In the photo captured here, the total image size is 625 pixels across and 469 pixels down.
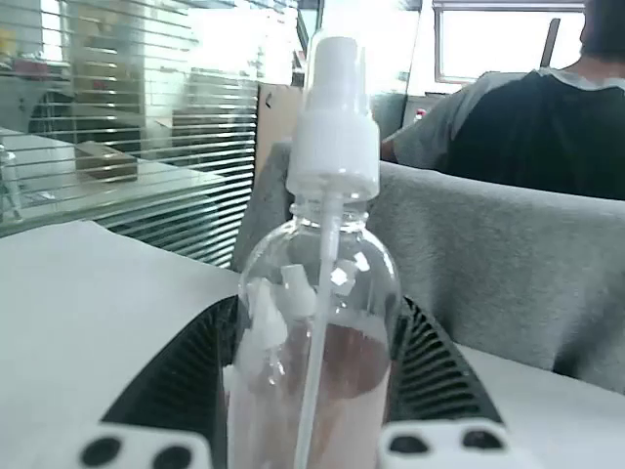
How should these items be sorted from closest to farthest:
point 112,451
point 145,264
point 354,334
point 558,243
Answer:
point 112,451 < point 354,334 < point 558,243 < point 145,264

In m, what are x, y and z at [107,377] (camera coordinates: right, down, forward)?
(-0.185, 0.136, 0.414)

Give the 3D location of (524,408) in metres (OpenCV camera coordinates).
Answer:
(0.199, 0.163, 0.407)

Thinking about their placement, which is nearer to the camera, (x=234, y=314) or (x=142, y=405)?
(x=142, y=405)

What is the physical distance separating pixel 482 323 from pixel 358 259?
0.417 m

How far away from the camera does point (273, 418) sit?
118 millimetres

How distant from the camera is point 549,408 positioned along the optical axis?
410 millimetres

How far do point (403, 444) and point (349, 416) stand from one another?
0.046 m

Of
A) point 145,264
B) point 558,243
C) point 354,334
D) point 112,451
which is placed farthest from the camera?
point 145,264

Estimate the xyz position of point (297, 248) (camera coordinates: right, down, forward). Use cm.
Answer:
(-0.2, 0.4, 11.2)

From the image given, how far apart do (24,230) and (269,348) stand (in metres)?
0.811

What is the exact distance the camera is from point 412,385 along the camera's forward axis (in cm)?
9.7

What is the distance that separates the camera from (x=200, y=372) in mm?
98

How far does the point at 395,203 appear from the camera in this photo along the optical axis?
470 mm

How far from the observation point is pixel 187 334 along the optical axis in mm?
107

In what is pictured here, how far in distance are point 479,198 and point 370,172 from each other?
1.209ft

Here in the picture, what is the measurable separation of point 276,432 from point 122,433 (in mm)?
55

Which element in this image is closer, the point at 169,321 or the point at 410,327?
the point at 410,327

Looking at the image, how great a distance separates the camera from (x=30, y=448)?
330mm

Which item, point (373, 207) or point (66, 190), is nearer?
point (373, 207)

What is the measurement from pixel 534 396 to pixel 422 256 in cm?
16.8

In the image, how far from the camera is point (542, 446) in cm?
36.5

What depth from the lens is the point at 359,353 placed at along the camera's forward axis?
11.1 cm
